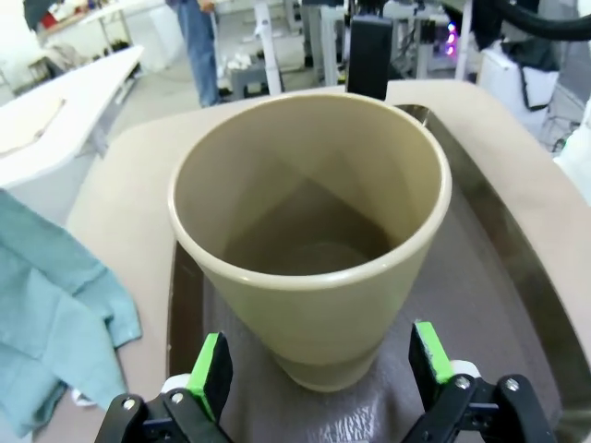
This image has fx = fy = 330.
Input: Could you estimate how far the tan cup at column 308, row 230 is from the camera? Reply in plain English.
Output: Around 0.160 m.
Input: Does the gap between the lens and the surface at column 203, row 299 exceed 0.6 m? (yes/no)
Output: No.
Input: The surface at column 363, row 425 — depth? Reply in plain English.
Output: Approximately 0.183 m.
